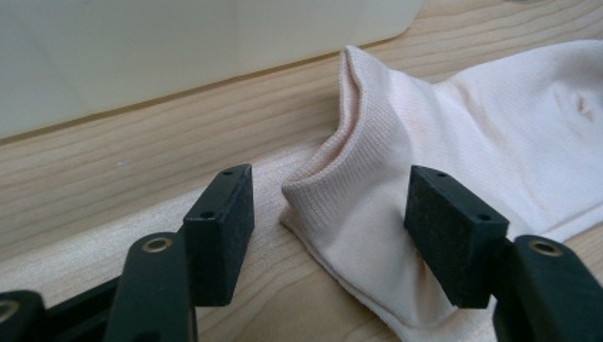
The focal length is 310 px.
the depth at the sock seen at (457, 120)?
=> 134 millimetres
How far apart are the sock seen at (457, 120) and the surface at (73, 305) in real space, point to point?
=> 143 millimetres
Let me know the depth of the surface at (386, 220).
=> 97 millimetres
